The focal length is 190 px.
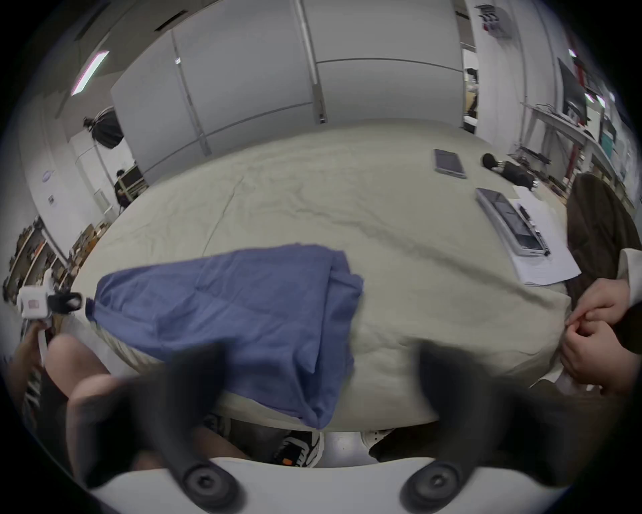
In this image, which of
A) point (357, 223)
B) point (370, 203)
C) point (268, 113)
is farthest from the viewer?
point (268, 113)

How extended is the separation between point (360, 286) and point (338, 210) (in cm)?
14.2

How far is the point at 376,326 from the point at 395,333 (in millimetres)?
20

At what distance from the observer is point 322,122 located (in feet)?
3.96

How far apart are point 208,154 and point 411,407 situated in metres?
1.92

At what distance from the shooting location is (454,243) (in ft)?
0.68

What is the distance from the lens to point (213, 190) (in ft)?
1.49

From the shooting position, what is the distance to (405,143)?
470 millimetres

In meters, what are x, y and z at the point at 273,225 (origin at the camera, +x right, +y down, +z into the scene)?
(-0.074, -0.050, 0.290)

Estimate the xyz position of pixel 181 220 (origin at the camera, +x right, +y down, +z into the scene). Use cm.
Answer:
(-34.4, -9.3, 38.4)

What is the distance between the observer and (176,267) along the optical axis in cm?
26.3

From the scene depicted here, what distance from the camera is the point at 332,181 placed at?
1.154ft

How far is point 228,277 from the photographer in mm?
226

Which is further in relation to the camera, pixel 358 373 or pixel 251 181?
pixel 251 181

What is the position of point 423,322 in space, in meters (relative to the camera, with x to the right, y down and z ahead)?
(0.098, 0.062, 0.158)

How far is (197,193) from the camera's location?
47.8 cm

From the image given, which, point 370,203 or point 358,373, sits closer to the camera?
point 358,373

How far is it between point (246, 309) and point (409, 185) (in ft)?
1.07

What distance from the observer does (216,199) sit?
1.338ft

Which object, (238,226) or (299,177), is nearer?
(238,226)

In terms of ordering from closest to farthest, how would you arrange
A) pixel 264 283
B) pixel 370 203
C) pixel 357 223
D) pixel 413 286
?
pixel 413 286, pixel 264 283, pixel 357 223, pixel 370 203

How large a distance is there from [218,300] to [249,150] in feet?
2.38

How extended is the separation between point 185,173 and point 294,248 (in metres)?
0.93
